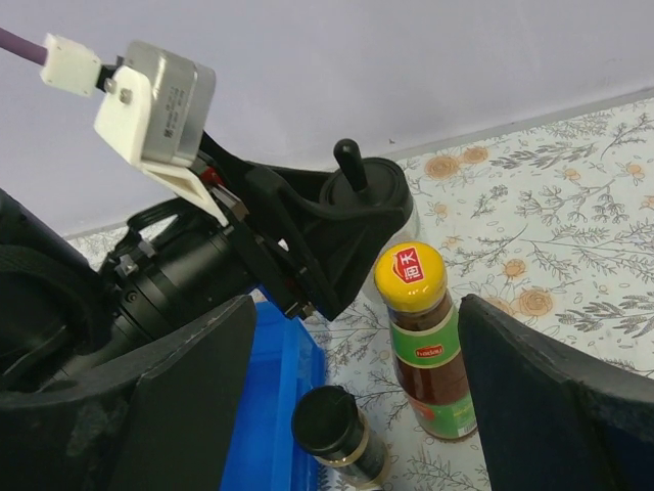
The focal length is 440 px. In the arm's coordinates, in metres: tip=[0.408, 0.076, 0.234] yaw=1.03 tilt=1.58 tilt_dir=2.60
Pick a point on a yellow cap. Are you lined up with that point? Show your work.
Yellow cap: pixel (411, 278)
Spot straight below the gripper: (444, 474)
Offset right in the picture ≈ 0.015 m (measured parallel to the ground, though from here the point appears left of the landing spot)
Offset up in the picture ≈ 0.036 m
Picture right, in the arm's axes = (cos(yaw), sin(yaw)) = (cos(1.03), sin(1.03)) = (0.515, 0.857)
Picture up, in the arm's axes = (-sin(yaw), cos(yaw)) = (-0.857, 0.515)
Move = offset right × picture right + offset up × picture up = 0.015 × (0.515, 0.857) + 0.036 × (-0.857, 0.515) = (-0.023, 0.031) m
New position = tip + move = (0.408, 0.076) + (-0.023, 0.031) = (0.385, 0.107) m
Distance to move = √((-0.023)² + 0.031²) = 0.039 m
Lined up (within 0.02 m)? 0.039 ≥ 0.02, so no
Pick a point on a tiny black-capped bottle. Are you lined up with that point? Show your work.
Tiny black-capped bottle: pixel (344, 430)
Spot straight below the gripper: (444, 474)
Offset right in the picture ≈ -0.042 m
Offset up in the picture ≈ 0.002 m
Picture right, in the arm's axes = (cos(yaw), sin(yaw)) = (cos(1.03), sin(1.03)) = (0.515, 0.857)
Picture up, in the arm's axes = (-sin(yaw), cos(yaw)) = (-0.857, 0.515)
Move = offset right × picture right + offset up × picture up = -0.042 × (0.515, 0.857) + 0.002 × (-0.857, 0.515) = (-0.023, -0.035) m
New position = tip + move = (0.408, 0.076) + (-0.023, -0.035) = (0.385, 0.041) m
Distance to move = √((-0.023)² + (-0.035)²) = 0.042 m
Lined up (within 0.02 m)? 0.042 ≥ 0.02, so no
